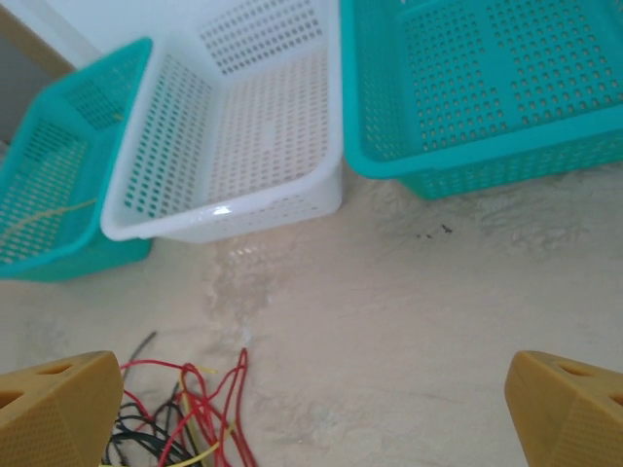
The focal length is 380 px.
Could you estimate how far the point at (119, 305) is from the camera?
Answer: Approximately 482 mm
which one is more distant the point at (411, 345) or the point at (438, 72)
Answer: The point at (438, 72)
Give me the depth of the point at (231, 365).
Answer: Approximately 375 mm
